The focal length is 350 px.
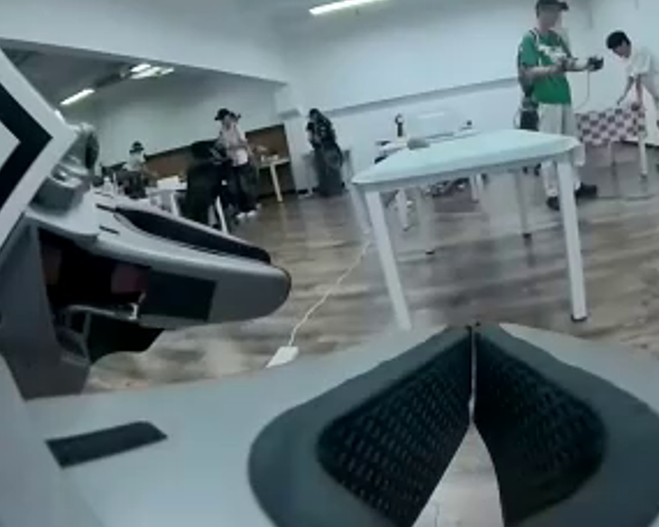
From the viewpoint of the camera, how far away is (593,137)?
2337 millimetres

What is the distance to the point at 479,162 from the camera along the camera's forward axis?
1.070m

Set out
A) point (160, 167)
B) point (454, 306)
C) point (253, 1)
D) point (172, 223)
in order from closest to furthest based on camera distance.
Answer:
point (172, 223), point (454, 306), point (253, 1), point (160, 167)

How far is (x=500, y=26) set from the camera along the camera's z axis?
404.9cm

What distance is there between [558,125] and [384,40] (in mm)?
3790

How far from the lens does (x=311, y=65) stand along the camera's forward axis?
5.395m

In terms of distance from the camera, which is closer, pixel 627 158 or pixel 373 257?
pixel 373 257

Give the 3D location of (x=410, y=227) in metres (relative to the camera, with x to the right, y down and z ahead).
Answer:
(0.681, -0.295, 3.009)

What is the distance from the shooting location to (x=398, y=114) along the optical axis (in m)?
5.269

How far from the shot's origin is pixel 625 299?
113.3cm

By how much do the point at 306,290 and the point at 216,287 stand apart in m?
2.216

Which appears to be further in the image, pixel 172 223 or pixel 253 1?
pixel 253 1

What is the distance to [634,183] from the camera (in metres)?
2.173

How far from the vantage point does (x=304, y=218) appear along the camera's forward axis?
173.63 inches

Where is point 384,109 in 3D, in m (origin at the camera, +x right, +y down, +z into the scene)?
(0.785, -2.460, 5.316)

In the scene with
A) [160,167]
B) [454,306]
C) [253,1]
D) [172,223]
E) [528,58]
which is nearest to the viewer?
[172,223]

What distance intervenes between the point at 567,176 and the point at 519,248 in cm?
107.5

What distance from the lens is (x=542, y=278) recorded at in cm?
155.9

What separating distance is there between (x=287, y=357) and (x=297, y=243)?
73.39 inches

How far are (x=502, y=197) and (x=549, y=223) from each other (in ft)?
3.483

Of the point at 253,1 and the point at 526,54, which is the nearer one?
the point at 526,54

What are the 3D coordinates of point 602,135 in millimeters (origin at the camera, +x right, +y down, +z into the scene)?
(2371, -1047, 2287)

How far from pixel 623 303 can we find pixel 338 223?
297.7 centimetres
